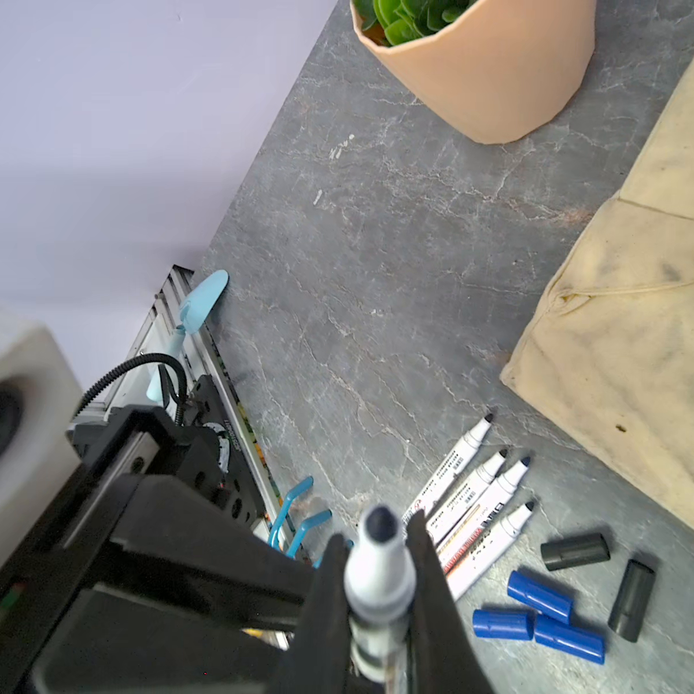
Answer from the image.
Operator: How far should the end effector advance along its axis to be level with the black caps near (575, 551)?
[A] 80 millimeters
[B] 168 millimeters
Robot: A
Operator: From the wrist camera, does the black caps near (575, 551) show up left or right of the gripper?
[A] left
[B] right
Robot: B
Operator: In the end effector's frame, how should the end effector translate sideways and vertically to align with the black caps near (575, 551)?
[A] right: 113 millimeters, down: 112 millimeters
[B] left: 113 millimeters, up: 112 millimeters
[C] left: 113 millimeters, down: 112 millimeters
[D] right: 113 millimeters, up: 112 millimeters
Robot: A
